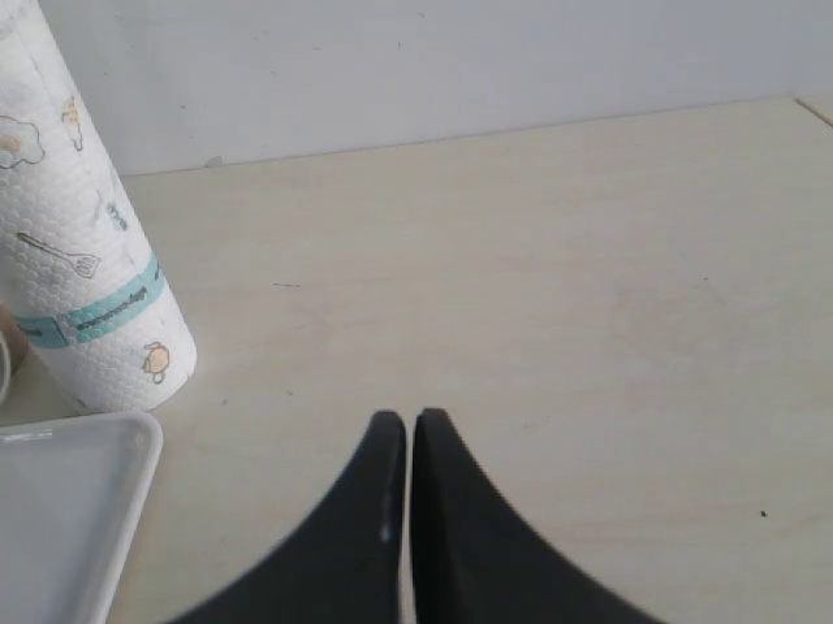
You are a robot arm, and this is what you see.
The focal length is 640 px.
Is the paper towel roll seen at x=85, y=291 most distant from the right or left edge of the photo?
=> right
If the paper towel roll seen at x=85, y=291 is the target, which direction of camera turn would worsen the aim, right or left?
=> right
